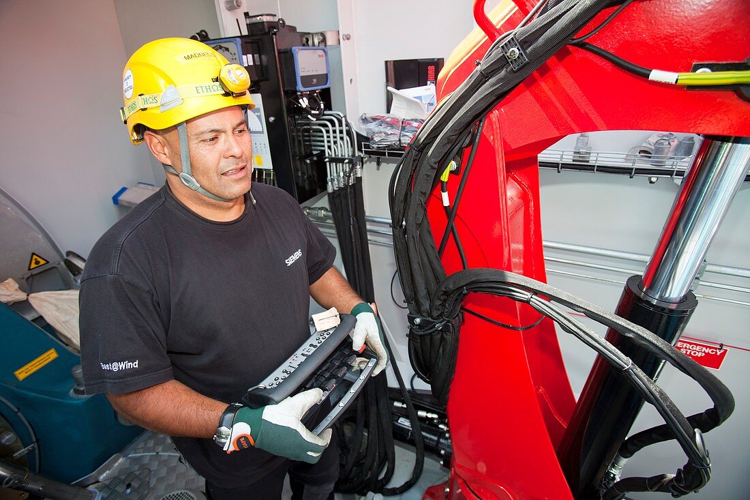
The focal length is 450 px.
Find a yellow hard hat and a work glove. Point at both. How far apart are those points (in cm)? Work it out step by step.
Yellow hard hat: at (178, 84), depth ≈ 94.5 cm
Work glove: at (279, 428), depth ≈ 95.1 cm
Gap across the image ≈ 75.8 cm
Depth gap = 95.1 - 94.5 = 0.6 cm
Straight-line distance = sqrt(gap across the image^2 + depth gap^2) = sqrt(75.8^2 + 0.6^2) = 75.8 cm
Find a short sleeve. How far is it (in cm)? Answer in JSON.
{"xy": [121, 336], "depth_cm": 91.0}
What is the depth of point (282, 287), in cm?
116.5
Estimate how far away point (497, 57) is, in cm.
72.5
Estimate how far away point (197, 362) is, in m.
1.05
